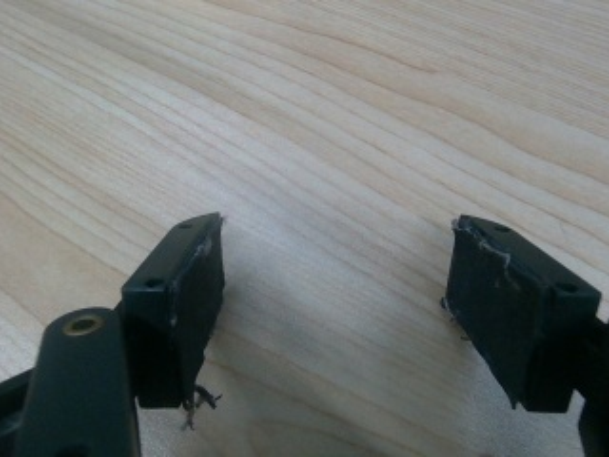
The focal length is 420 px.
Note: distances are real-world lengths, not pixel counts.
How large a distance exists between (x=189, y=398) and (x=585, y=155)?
0.445 ft

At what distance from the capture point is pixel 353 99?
0.14 metres

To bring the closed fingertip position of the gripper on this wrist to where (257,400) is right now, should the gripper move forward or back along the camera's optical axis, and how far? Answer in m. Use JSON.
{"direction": "back", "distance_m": 0.018}

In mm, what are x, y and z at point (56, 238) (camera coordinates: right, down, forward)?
(-70, 3, 114)

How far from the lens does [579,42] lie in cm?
15.9

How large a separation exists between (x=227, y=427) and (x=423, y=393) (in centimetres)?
4.5

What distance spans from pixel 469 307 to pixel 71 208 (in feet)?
0.36

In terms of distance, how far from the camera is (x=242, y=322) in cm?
10.3

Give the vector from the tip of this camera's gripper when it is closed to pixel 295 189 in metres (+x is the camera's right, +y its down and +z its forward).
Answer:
(-0.009, -0.018, 0.011)

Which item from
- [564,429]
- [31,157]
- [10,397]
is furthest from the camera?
[31,157]

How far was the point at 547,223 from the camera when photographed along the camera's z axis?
0.12 m

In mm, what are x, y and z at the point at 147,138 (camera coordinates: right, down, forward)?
(-51, -29, 133)

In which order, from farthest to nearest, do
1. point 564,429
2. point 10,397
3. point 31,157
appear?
point 31,157, point 564,429, point 10,397

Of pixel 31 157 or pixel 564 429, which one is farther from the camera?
pixel 31 157

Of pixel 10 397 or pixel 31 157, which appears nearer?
pixel 10 397

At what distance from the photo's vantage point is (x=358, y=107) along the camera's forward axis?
0.14 meters

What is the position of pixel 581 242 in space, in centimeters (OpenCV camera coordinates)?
(7.7, 0.4, 11.6)

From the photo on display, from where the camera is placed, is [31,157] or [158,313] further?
[31,157]

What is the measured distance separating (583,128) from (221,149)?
11.9cm

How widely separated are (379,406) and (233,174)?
2.99 inches

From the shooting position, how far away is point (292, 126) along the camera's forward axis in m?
0.14

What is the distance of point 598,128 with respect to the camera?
13.8cm

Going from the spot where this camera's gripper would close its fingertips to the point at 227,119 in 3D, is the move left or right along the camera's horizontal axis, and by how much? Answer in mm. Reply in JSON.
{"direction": "left", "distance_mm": 32}

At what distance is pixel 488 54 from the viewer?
0.15 meters

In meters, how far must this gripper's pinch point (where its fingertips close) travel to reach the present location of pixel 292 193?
0.02

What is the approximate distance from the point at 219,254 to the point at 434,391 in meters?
0.06

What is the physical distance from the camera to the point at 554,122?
0.14 meters
